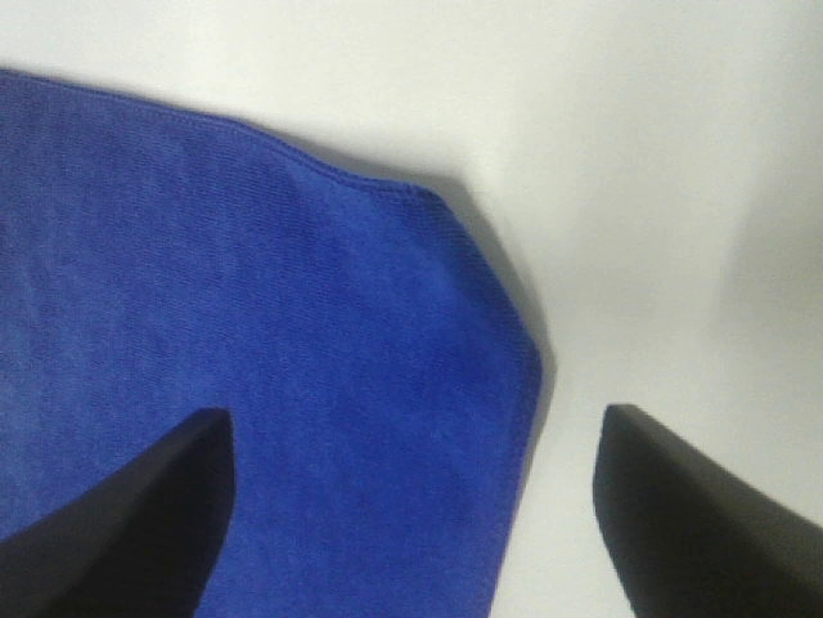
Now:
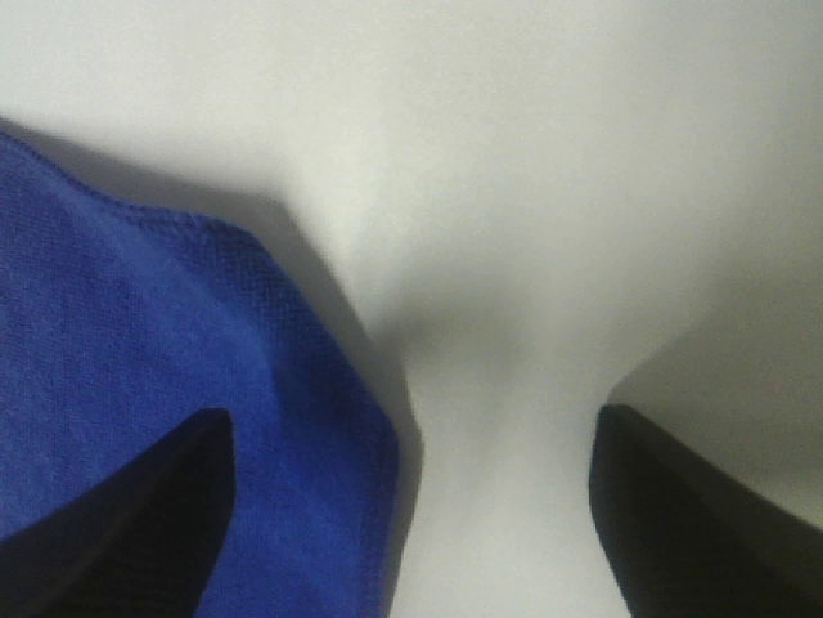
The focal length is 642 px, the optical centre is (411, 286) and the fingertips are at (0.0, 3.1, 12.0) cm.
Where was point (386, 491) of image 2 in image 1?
[531, 392]
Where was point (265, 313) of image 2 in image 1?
[451, 257]
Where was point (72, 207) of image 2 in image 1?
[302, 184]
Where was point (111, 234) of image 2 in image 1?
[331, 204]
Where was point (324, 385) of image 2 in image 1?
[491, 311]
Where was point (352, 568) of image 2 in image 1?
[498, 456]
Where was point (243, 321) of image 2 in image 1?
[432, 264]
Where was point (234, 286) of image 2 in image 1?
[431, 236]
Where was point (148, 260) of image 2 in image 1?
[360, 221]
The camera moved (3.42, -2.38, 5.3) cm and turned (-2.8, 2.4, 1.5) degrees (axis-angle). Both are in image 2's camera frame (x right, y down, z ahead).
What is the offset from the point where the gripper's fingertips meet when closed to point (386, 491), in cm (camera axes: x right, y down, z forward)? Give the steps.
Same point in image 1: (531, 392)
Lens distortion: small
Without the rotation = (531, 392) rotated by (2.8, -2.4, -1.5) degrees = (505, 357)
Shift in y = 357 - 491 = -134 px
Pixels from centre = 357 - 286 = 71 px
Depth = (focal length * move down - pixels from centre * move ahead) / shift = (642 * (-2.38) - 71 * 5.3) / (-134) = (-1527.96 - 376.3) / (-134) = -1904.26 / (-134) = 14.2 cm
Right of the camera = (x - centre x) * depth / focal length = (386 - 411) * 14.2 / 642 = -0.6 cm
Down from the camera = (y - centre y) * depth / focal length = (491 - 286) * 14.2 / 642 = 4.5 cm
From the fingertips = (right, down, depth) - fingertips = (-0.6, 4.5, 14.2) - (0.0, 3.1, 12.0) = (-0.6, 1.4, 2.2) cm
Between the fingers? no
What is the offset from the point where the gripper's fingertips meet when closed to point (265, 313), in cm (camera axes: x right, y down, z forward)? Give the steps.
Same point in image 1: (451, 257)
Lens distortion: small
Without the rotation = (451, 257) rotated by (2.8, -2.4, -1.5) degrees = (423, 225)
Shift in x = 423 - 265 = 158 px
Pixels from centre = 423 - 411 = 12 px
Depth = (focal length * move right - pixels from centre * move ahead) / shift = (642 * 3.42 - 12 * 5.3) / 158 = (2195.64 - 63.6) / 158 = 2132.04 / 158 = 13.5 cm
Right of the camera = (x - centre x) * depth / focal length = (265 - 411) * 13.5 / 642 = -3.1 cm
Down from the camera = (y - centre y) * depth / focal length = (313 - 286) * 13.5 / 642 = 0.6 cm
From the fingertips = (right, down, depth) - fingertips = (-3.1, 0.6, 13.5) - (0.0, 3.1, 12.0) = (-3.1, -2.5, 1.5) cm
Between the fingers? no
